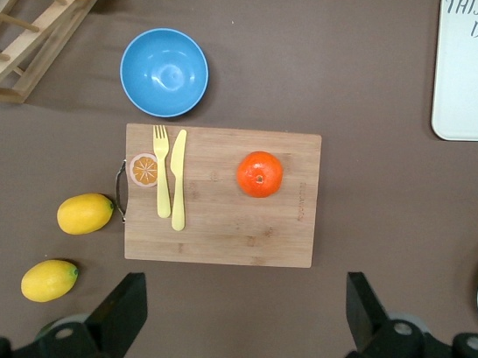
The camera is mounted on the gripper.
teleop check: sideways distance from claw to the wooden cutting board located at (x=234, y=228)?
Answer: Left by 5.1 centimetres
Are my finger tips less than 72 centimetres off from the orange located at (x=261, y=170)? Write 1 for yes and 0 for no.
Answer: 1
Robot, how far forward along the approach axis is the wooden cutting board from your fingertips?
Answer: 41.9 centimetres
